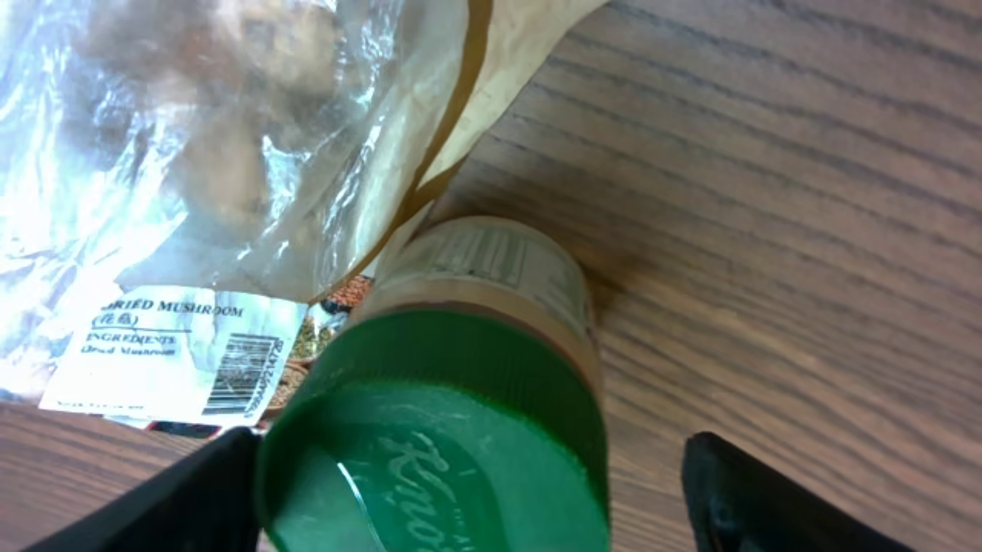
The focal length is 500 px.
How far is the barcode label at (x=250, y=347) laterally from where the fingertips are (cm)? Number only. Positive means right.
-6.1
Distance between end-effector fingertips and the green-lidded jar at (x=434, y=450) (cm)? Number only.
2.3
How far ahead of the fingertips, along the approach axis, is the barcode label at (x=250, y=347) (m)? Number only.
0.037
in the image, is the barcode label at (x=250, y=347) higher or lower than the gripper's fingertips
higher
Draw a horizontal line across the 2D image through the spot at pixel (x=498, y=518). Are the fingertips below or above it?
above
